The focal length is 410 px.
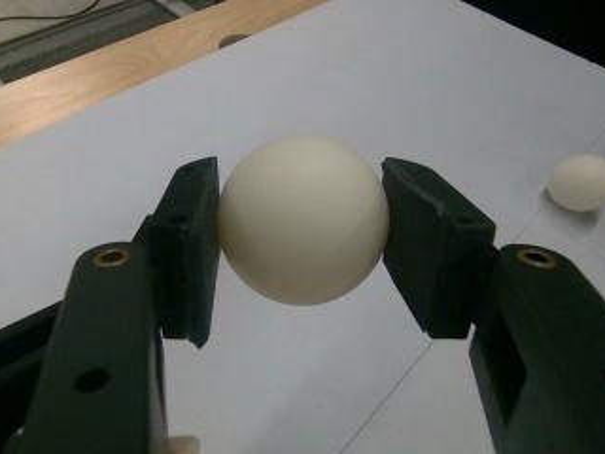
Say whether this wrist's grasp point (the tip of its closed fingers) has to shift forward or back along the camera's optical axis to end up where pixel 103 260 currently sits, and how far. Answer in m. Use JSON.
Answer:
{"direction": "back", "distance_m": 0.033}

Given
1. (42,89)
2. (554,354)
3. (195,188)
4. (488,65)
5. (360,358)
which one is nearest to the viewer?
(554,354)

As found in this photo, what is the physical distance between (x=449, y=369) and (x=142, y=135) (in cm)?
26.1

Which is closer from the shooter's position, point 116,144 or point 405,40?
point 116,144

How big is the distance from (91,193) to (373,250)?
22.8 centimetres

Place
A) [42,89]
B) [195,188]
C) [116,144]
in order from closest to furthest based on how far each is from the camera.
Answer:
[195,188] < [116,144] < [42,89]

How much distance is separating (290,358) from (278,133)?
179 millimetres

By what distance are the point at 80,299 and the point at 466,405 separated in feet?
0.698

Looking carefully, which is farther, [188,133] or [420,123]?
[420,123]

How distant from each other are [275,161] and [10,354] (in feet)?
0.224

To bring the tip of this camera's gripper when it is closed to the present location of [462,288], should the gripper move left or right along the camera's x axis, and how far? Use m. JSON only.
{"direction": "right", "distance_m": 0.036}

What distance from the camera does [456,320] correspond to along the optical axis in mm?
91

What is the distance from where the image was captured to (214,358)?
21.4cm

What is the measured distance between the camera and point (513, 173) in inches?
13.12

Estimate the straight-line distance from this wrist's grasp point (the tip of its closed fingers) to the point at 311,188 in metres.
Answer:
0.012

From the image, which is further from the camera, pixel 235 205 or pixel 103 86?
pixel 103 86

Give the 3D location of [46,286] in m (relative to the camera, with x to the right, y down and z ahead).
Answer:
(-0.146, 0.034, 0.223)

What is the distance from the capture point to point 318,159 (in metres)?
0.103

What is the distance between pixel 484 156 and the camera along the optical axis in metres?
0.341

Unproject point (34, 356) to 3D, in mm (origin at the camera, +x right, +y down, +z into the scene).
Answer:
(-46, 23, 68)

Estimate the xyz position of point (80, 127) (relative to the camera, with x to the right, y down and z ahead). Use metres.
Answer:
(-0.170, -0.076, 0.301)

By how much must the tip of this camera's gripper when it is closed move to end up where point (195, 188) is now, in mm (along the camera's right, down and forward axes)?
(-22, -5, -13)

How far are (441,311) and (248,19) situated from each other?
1.519 ft

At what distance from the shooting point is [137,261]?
2.92 inches

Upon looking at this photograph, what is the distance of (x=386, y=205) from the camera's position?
110mm

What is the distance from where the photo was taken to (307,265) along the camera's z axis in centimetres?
9.8

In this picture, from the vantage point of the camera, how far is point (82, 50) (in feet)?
4.866
